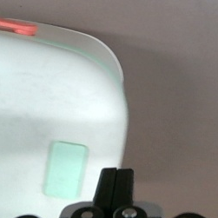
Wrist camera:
Looking at this photo, what's the depth of the pale green rectangular button at (65, 169) (mm)?
The pale green rectangular button at (65, 169) sits about 236mm away.
What's the minimum gripper opening that fits around the pale green rectangular button at (65, 169) (mm)?
26mm, roughly.
